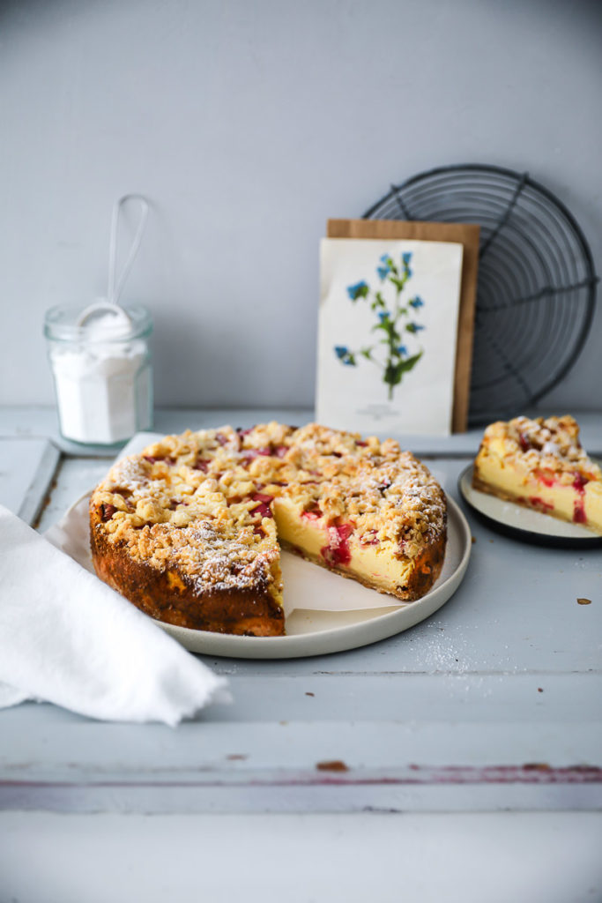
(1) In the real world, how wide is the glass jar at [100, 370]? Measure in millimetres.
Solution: 84 mm.
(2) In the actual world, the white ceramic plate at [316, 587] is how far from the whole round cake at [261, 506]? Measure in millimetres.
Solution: 72 mm.
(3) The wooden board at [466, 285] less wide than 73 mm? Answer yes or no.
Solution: No.
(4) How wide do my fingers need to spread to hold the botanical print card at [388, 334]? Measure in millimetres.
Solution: 119 mm.
